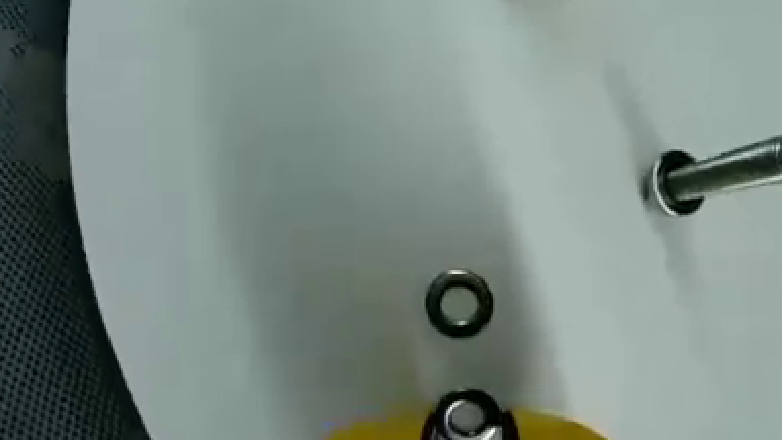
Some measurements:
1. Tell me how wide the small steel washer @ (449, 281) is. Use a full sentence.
Edge to edge, the small steel washer @ (449, 281) spans 0.019 meters.
